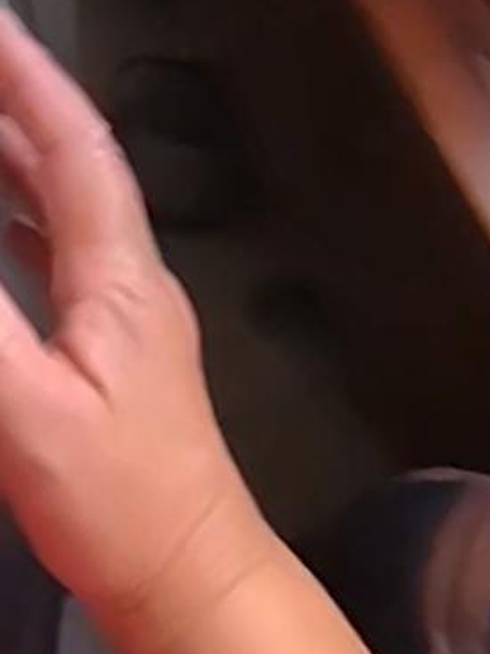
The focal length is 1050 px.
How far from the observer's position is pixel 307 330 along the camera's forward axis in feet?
3.00

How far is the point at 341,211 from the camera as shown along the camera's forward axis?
2.950 feet

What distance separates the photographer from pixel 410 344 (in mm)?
869

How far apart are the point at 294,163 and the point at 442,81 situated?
0.36 metres

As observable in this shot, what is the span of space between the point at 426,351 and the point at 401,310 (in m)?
0.04

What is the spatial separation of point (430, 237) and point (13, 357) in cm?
67.0

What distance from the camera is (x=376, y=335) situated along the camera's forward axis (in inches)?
34.87

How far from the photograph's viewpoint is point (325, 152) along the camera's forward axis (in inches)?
35.43

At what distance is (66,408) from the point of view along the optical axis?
244 millimetres

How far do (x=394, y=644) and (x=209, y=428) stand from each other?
0.16 m

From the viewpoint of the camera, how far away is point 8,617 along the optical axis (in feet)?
1.34

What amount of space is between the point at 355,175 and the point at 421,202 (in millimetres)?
61

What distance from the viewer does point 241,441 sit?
92.7cm

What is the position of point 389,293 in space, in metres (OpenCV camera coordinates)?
(0.119, -0.028, 0.885)

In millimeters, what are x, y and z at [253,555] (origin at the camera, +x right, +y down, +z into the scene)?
(2, 60, 279)

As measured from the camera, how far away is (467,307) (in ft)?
2.78

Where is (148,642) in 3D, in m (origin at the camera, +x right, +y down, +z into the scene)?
(-0.025, 0.081, 0.271)

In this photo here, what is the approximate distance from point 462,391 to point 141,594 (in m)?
0.61
